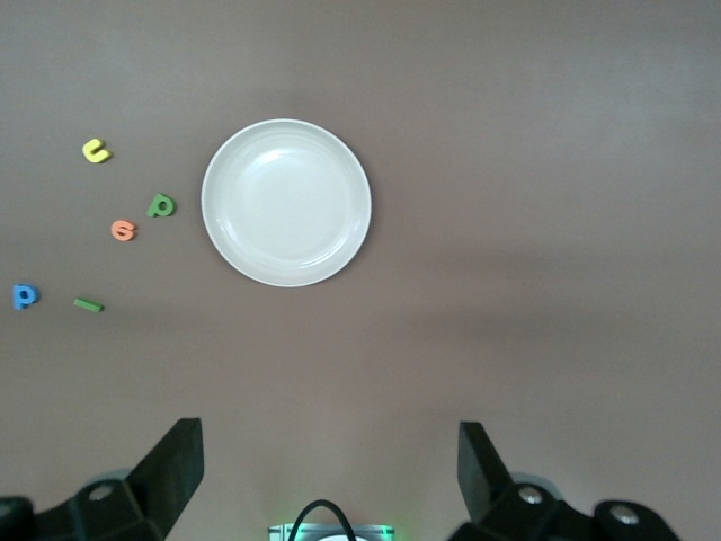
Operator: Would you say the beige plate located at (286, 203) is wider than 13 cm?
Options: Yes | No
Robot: Yes
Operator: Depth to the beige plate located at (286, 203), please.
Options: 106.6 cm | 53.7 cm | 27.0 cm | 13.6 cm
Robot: 53.7 cm
